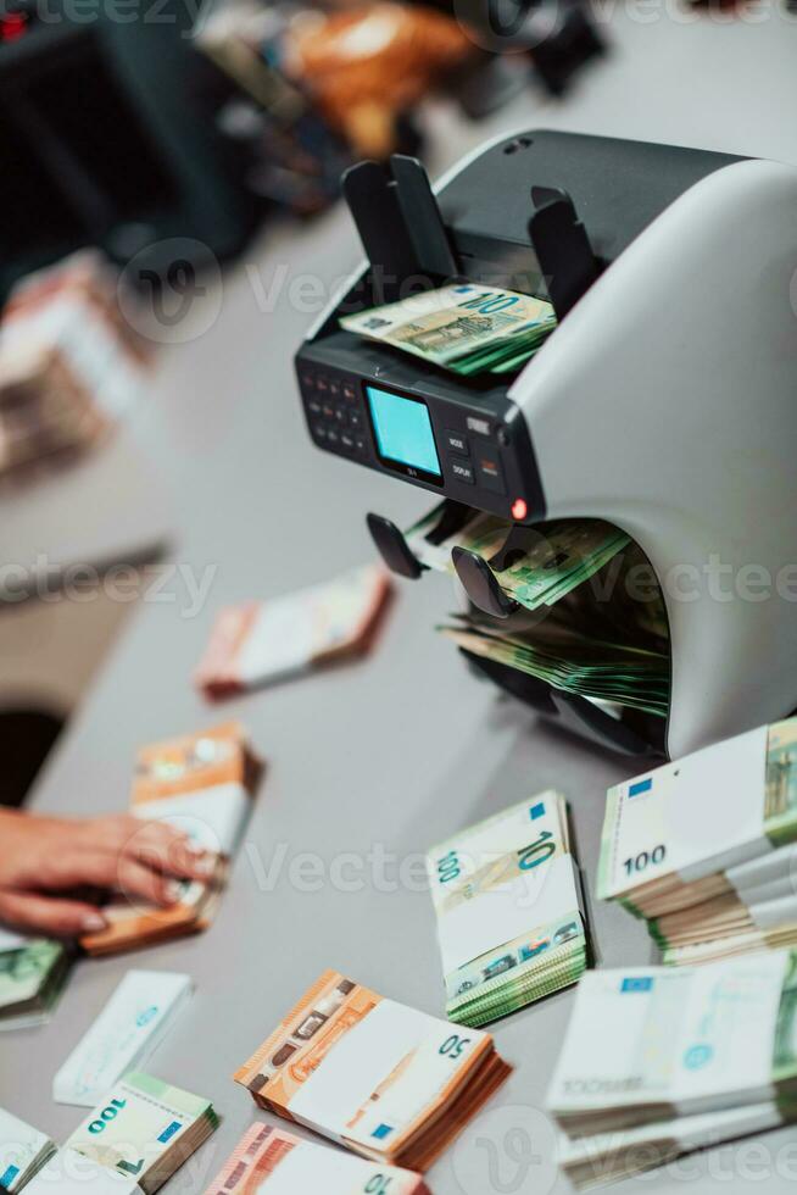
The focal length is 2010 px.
### how long is the blue lcd display screen
I need it in inches.
Approximately 2.6 in.

### Give me the depth of the blue lcd display screen. I need it in inches.
44.5 in.

### What's the depth to the green banknote at 507,911? I need it in inches.
I'd estimate 44.8 in.

